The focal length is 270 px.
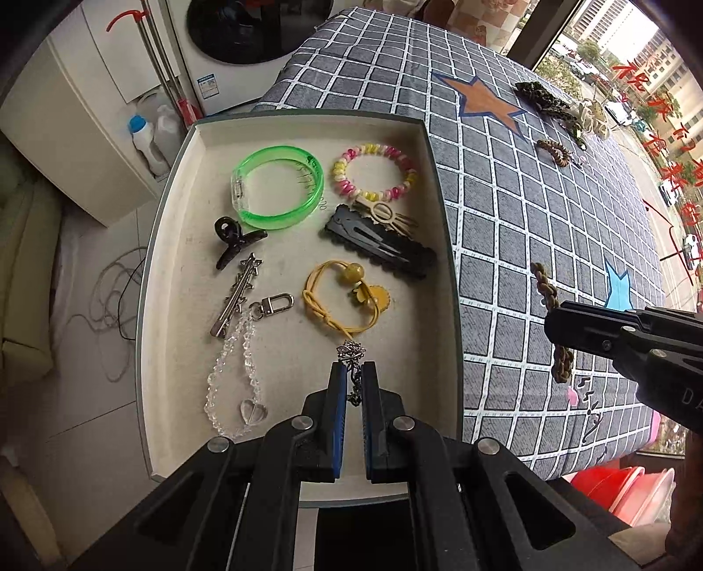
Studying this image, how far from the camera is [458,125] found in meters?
0.251

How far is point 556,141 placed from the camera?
11.28 inches

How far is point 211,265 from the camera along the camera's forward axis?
0.184m

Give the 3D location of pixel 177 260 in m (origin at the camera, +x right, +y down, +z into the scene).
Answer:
(-0.142, -0.032, 0.183)

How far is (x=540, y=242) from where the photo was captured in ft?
0.753

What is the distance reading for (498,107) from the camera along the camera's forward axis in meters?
0.278

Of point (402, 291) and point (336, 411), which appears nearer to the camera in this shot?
point (336, 411)

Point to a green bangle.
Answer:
(277, 189)

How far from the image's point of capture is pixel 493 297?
0.685ft

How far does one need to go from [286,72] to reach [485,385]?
393 millimetres

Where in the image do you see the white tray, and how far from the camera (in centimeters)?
(281, 338), 17.9 centimeters

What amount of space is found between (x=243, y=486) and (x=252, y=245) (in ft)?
0.543

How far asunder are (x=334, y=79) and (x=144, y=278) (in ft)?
0.985

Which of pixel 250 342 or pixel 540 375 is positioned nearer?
pixel 250 342

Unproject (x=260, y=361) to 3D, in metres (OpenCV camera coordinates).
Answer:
(-0.064, 0.042, 0.174)

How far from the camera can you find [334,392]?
0.097 metres

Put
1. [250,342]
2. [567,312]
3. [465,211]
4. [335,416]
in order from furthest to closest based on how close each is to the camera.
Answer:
1. [465,211]
2. [250,342]
3. [567,312]
4. [335,416]

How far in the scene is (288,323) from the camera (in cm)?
18.1

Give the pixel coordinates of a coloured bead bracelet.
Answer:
(374, 171)

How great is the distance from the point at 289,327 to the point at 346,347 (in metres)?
0.062
